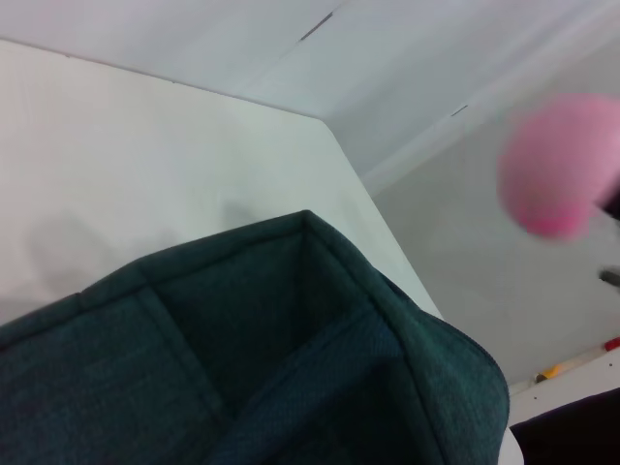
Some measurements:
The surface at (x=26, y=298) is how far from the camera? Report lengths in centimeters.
about 30.8 centimeters
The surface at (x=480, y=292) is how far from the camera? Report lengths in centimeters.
about 134.8 centimeters
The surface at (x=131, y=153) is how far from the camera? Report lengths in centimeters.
about 45.0 centimeters
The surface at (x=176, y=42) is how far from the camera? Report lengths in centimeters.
about 50.8 centimeters
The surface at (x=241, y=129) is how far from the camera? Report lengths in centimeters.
about 63.5 centimeters
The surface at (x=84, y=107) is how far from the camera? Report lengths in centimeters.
about 43.4 centimeters
